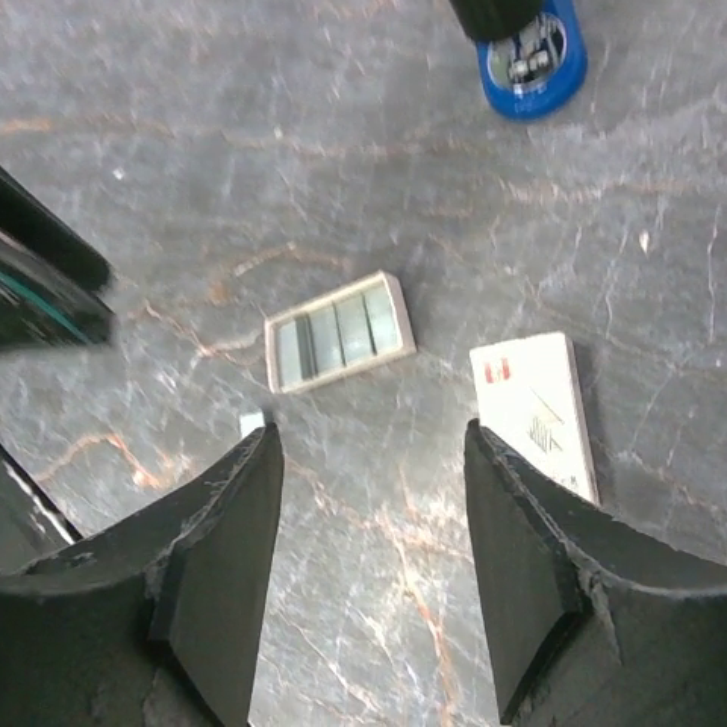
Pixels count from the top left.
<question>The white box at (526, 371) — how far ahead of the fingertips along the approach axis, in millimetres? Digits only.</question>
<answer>46</answer>
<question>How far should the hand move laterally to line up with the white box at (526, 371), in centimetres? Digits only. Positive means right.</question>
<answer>4.8</answer>
